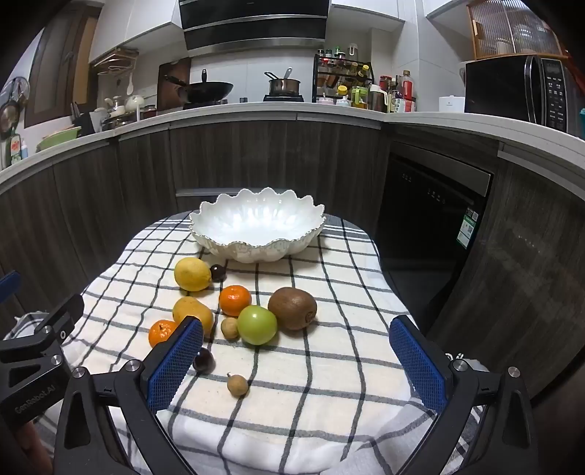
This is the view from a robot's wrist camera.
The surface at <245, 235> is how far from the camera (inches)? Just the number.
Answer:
19.8
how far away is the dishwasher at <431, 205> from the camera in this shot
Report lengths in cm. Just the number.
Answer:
54.5
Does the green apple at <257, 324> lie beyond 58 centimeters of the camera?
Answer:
no
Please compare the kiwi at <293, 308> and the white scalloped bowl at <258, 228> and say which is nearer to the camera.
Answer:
kiwi
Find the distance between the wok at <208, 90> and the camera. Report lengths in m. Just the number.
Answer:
0.873
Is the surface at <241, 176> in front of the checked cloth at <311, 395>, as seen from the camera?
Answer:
no
